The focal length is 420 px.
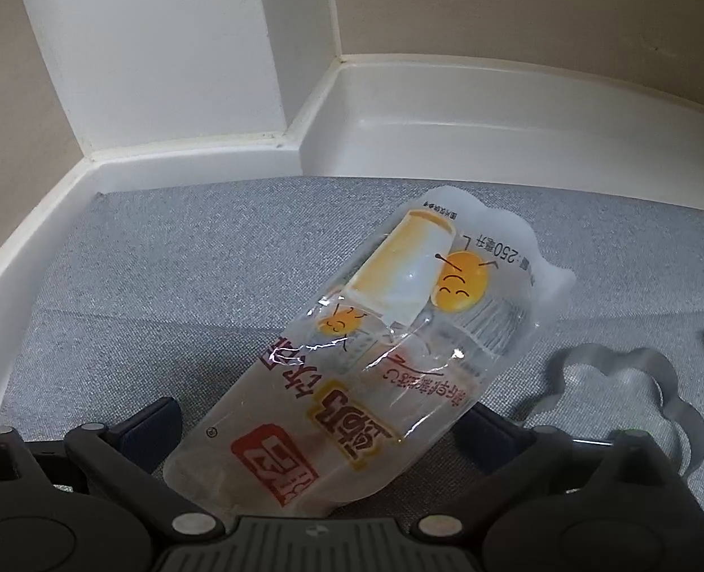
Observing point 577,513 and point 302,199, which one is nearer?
point 577,513

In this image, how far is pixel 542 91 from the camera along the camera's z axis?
0.297 m

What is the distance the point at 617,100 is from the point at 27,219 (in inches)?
17.39

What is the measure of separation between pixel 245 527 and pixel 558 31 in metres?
0.374

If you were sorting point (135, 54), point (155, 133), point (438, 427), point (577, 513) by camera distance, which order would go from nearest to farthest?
point (577, 513)
point (438, 427)
point (135, 54)
point (155, 133)

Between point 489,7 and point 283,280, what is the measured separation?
0.897 feet

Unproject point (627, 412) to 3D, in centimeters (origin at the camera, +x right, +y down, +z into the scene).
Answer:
(11.2, 4.9, 13.8)

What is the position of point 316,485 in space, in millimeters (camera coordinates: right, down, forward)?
(-11, 66, 128)

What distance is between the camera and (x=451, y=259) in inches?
6.49

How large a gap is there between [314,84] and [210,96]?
0.237 feet

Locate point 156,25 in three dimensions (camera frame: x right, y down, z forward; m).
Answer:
(-0.102, -0.143, 0.178)

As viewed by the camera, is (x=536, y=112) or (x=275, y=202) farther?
(x=536, y=112)

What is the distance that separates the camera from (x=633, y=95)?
275 millimetres

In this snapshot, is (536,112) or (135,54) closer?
(135,54)

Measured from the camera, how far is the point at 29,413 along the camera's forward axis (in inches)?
5.75

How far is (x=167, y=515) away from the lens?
0.193 ft

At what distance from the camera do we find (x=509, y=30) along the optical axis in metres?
0.278

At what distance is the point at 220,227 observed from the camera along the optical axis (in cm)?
20.6

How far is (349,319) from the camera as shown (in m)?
0.161

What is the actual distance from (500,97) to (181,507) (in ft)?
1.149

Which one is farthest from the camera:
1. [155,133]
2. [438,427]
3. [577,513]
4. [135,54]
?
[155,133]

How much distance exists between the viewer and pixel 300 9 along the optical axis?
21.5 centimetres

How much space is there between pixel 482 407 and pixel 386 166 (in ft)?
0.721
